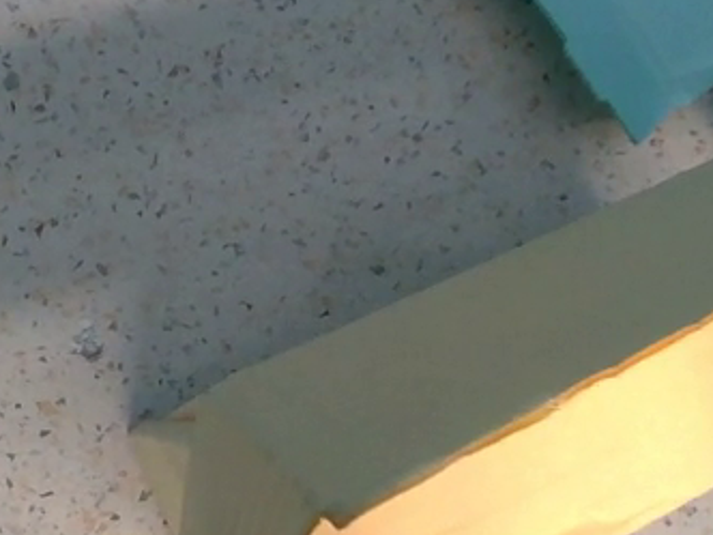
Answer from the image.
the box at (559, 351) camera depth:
5.0 inches
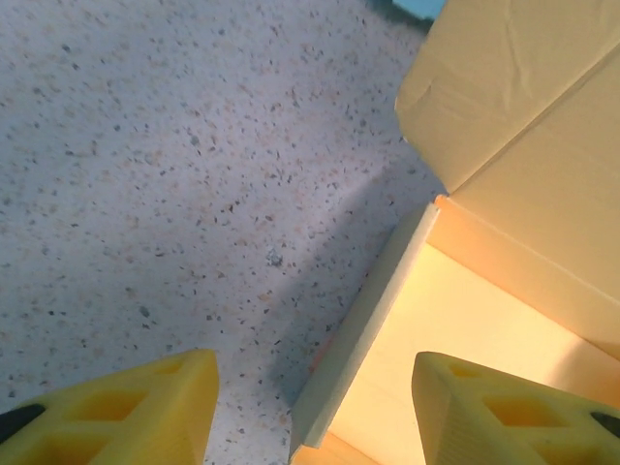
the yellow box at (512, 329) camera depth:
7.0 inches
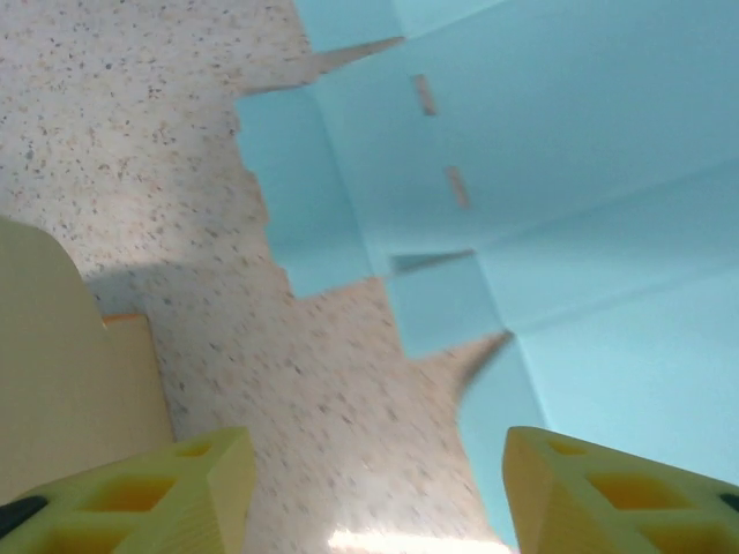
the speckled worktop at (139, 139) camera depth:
8.9 inches
